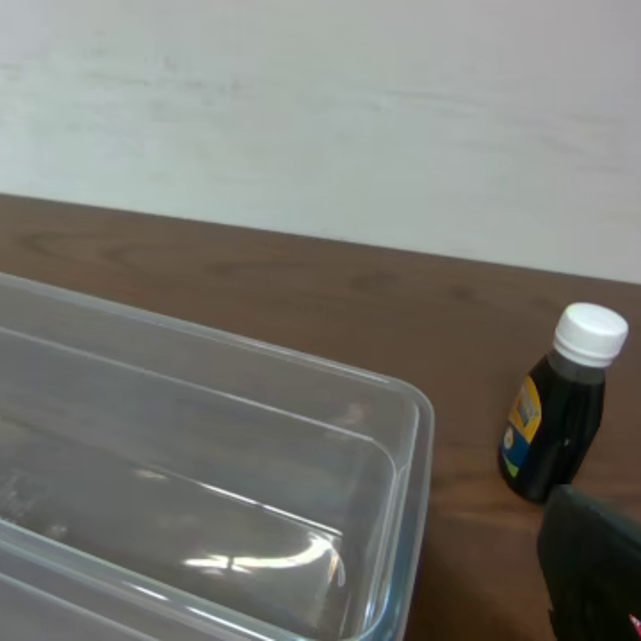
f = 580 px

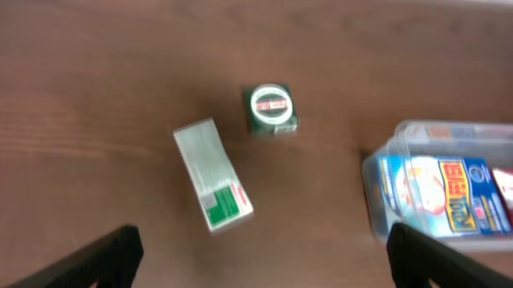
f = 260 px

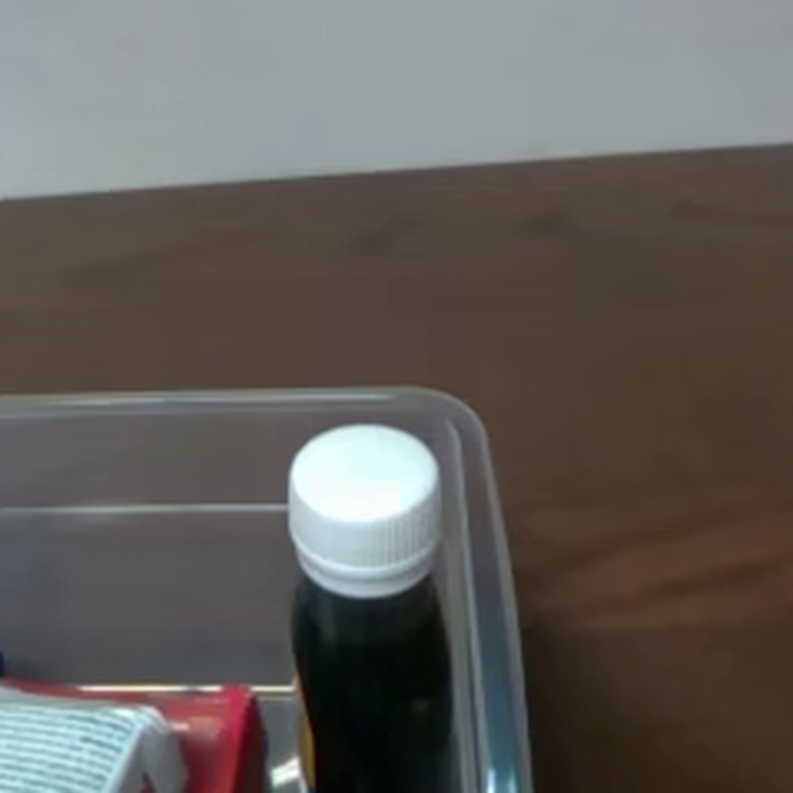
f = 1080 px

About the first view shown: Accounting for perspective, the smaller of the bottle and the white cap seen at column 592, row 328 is the white cap.
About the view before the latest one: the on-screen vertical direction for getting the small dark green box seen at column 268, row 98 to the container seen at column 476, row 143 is down
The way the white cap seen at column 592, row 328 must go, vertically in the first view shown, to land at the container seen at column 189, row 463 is down.
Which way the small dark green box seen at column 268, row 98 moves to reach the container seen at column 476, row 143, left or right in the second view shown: right.
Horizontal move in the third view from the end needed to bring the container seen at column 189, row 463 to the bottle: right.
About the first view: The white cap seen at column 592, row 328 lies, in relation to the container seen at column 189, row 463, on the right side of it in the image.
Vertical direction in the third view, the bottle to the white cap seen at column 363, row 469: up.
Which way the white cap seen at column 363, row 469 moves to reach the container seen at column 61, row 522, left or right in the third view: left.
